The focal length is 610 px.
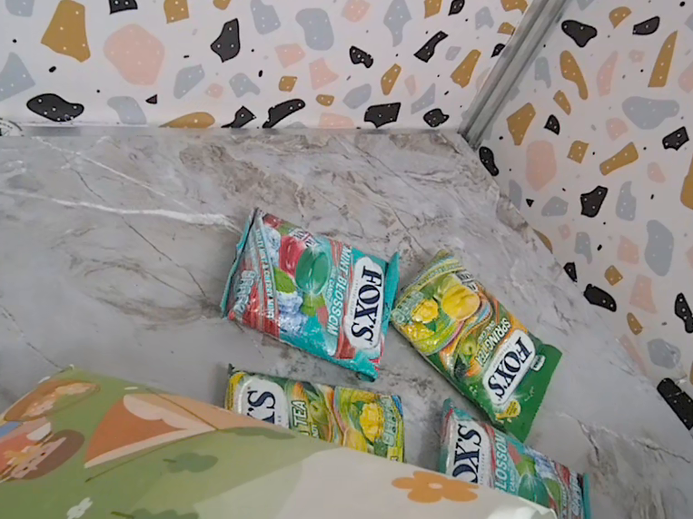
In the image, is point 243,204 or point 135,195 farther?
point 243,204

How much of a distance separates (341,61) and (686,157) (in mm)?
407

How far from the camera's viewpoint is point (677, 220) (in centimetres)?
71.6

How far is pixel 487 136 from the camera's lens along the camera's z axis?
915 millimetres

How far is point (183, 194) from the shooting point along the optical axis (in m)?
0.579

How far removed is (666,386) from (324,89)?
0.533 meters

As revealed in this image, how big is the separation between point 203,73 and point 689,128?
538 mm

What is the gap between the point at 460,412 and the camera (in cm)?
51.4

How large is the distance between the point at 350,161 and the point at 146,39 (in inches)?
9.97

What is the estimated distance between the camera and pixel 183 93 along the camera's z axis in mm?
647

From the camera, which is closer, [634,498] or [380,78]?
[634,498]

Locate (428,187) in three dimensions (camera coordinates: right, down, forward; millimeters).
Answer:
(100, -79, 754)

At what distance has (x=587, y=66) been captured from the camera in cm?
78.8

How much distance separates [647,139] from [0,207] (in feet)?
2.252

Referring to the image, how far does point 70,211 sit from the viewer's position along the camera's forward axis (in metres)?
0.512

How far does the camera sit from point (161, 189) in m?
0.572

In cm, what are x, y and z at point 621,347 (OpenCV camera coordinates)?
(31.7, 9.8, 70.2)

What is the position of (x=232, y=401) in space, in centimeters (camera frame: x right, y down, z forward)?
(-8.1, 9.7, 43.3)

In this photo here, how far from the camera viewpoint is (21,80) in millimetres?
554

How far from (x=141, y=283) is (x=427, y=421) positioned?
0.262 m

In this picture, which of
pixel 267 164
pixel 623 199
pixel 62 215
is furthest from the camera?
pixel 623 199

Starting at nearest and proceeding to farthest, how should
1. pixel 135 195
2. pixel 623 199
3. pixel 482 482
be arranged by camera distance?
1. pixel 482 482
2. pixel 135 195
3. pixel 623 199

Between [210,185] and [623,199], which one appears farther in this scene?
[623,199]
